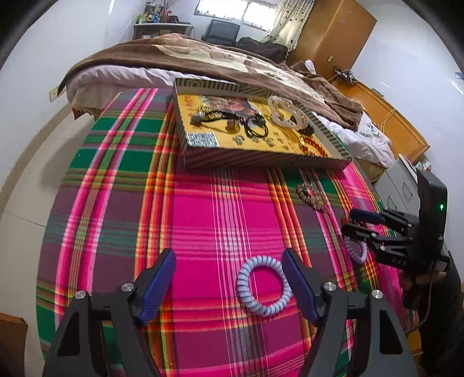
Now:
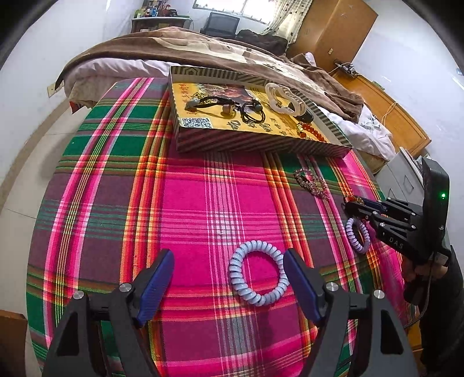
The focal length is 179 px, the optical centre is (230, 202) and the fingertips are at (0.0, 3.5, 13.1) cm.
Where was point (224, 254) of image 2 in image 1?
[232, 269]
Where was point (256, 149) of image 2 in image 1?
[260, 165]
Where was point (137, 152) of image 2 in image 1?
[144, 168]
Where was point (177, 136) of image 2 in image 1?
[184, 153]
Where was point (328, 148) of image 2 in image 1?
[328, 162]
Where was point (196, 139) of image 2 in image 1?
[203, 157]
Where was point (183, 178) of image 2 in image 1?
[191, 196]
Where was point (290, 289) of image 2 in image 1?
[293, 299]
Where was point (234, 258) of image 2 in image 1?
[241, 273]
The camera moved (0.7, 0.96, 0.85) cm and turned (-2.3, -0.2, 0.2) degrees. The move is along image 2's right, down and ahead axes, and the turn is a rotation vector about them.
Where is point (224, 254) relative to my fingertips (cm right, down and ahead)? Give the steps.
In image 1: (232, 269)
Lens distortion: small
Corrected for the turn = (232, 269) rotated by (2.3, 0.2, -0.2) degrees = (233, 261)
Parallax in x = 233 - 224 = 9 px, too small to triangulate
Depth ≈ 14.0 cm
Right of the camera = (x - centre x) × depth / focal length = (224 - 230) × 14.0 / 179 = -0.5 cm
Down from the camera = (y - centre y) × depth / focal length = (254 - 202) × 14.0 / 179 = 4.1 cm
From the fingertips = (right, down, depth) - fingertips = (-0.5, 4.1, 14.0) - (0.0, 3.5, 13.1) = (-0.5, 0.6, 0.9) cm
If I closed now, would that point be between the fingertips? maybe
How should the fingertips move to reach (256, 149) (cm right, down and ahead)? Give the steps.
In image 1: (260, 165)
Lens distortion: small
Corrected for the turn = (260, 165) rotated by (2.3, 0.2, -0.2) degrees = (261, 157)
Parallax in y = 157 - 149 = 8 px, too small to triangulate
Depth ≈ 21.7 cm
Right of the camera ≈ 3.3 cm
Down from the camera ≈ -6.7 cm
From the fingertips = (right, down, depth) - fingertips = (3.3, -6.7, 21.7) - (0.0, 3.5, 13.1) = (3.3, -10.2, 8.6) cm
If I closed now, would that point be between the fingertips? no
